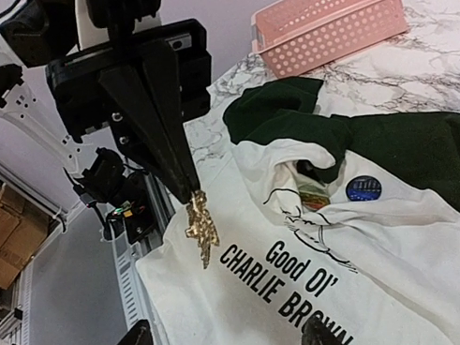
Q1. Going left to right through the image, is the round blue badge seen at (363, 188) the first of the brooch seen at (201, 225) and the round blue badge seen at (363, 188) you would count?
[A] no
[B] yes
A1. [A]

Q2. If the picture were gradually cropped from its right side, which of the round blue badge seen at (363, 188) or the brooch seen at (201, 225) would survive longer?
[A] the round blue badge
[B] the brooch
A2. [B]

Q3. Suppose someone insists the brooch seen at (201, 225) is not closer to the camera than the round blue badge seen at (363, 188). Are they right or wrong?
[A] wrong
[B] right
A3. [A]

